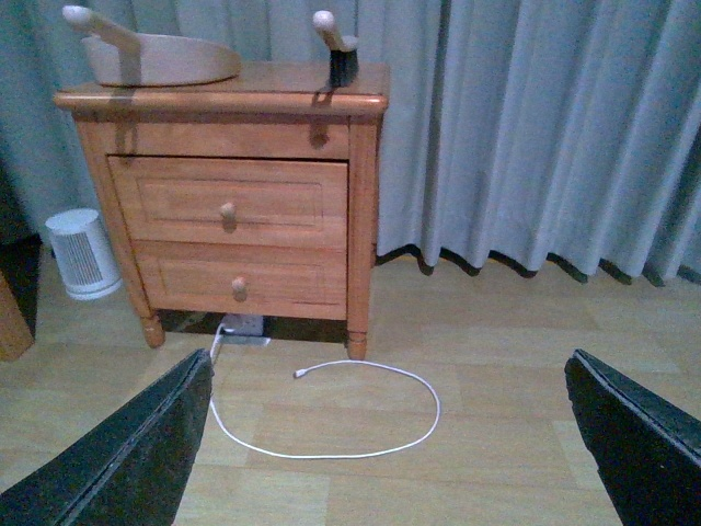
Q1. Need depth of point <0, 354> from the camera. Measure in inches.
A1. 33.6 in.

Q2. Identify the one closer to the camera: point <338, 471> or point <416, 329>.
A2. Point <338, 471>.

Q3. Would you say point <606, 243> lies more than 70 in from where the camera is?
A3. No.

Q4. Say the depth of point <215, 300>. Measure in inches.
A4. 31.5 in.

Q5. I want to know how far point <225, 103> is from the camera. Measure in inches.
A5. 23.2 in.

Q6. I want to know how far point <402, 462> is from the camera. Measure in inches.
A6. 27.1 in.

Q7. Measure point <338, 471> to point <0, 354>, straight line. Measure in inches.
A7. 28.1 in.

